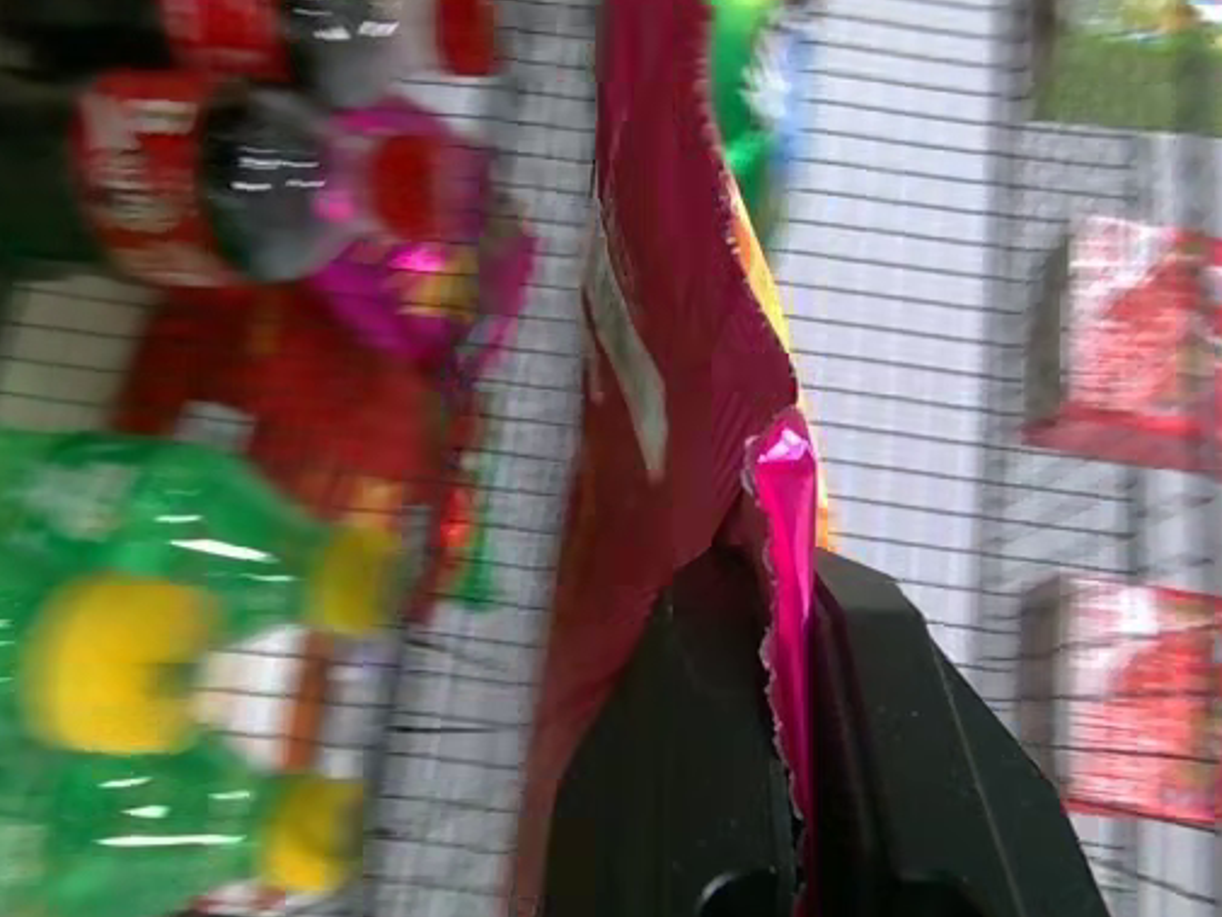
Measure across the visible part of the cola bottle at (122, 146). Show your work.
Physical span ≈ 5.5 cm
Edge pixels: (122, 71), (122, 272)
Span in pixels = 272 - 71 = 201 px
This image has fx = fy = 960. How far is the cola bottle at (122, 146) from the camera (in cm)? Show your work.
Depth = focal length * physical span / span in pixels = 960 * 5.5 / 201 = 26.3 cm
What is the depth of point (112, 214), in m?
0.265
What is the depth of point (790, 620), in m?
0.071
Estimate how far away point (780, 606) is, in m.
0.072
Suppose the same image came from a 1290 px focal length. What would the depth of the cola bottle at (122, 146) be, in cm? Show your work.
Depth = focal length * physical span / span in pixels = 1290 * 5.5 / 201 = 35.3 cm
